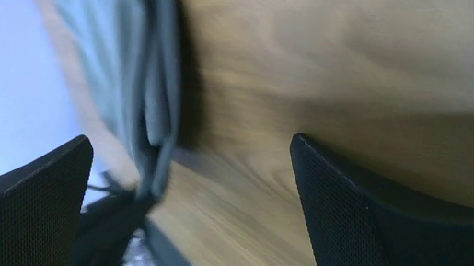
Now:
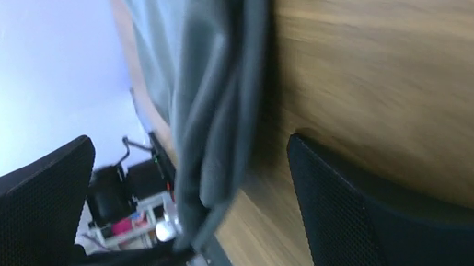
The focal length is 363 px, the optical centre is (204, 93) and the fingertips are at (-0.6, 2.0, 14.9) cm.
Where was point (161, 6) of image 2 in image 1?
[100, 16]
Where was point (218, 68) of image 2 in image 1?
[142, 31]
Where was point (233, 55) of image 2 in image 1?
[151, 24]
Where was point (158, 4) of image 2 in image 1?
[97, 16]
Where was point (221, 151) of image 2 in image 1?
[157, 94]
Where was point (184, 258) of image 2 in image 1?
[144, 205]
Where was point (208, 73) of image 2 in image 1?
[135, 36]
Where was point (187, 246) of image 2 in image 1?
[146, 192]
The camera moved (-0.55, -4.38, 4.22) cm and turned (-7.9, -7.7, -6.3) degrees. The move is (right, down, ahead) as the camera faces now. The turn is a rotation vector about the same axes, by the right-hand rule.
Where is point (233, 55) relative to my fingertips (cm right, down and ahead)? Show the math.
Same point in image 1: (151, 24)
Lens distortion: small
With the camera's turn undone = (151, 24) rotated by (7.9, 7.7, 6.3) degrees = (210, -32)
Disparity in y = -32 - 55 = -87 px
Pixels from centre = -32 - 93 = -125 px
Depth = (focal length * move down - pixels from centre * move ahead) / disparity = (363 * (-4.38) - (-125) * 4.22) / (-87) = (-1589.94 - (-527.5)) / (-87) = -1062.44 / (-87) = 12.2 cm
Right of the camera = (x - centre x) * depth / focal length = (233 - 204) * 12.2 / 363 = 1.0 cm
Down from the camera = (y - centre y) * depth / focal length = (55 - 93) * 12.2 / 363 = -1.3 cm
Offset = (right, down, depth) - fingertips = (1.0, -1.3, 12.2) - (-0.6, 2.0, 14.9) = (1.6, -3.3, -2.7) cm
Between the fingers? no
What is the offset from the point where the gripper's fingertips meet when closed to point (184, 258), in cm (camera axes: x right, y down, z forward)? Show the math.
Same point in image 1: (144, 205)
Lens distortion: small
With the camera's turn undone = (144, 205) rotated by (7.9, 7.7, 6.3) degrees = (186, 147)
Disparity in y = 147 - 258 = -111 px
Pixels from centre = 147 - 93 = 54 px
Depth = (focal length * move down - pixels from centre * move ahead) / disparity = (363 * (-4.38) - 54 * 4.22) / (-111) = (-1589.94 - 227.88) / (-111) = -1817.82 / (-111) = 16.4 cm
Right of the camera = (x - centre x) * depth / focal length = (184 - 204) * 16.4 / 363 = -0.9 cm
Down from the camera = (y - centre y) * depth / focal length = (258 - 93) * 16.4 / 363 = 7.5 cm
Offset = (right, down, depth) - fingertips = (-0.9, 7.5, 16.4) - (-0.6, 2.0, 14.9) = (-0.3, 5.5, 1.5) cm
Between the fingers? no
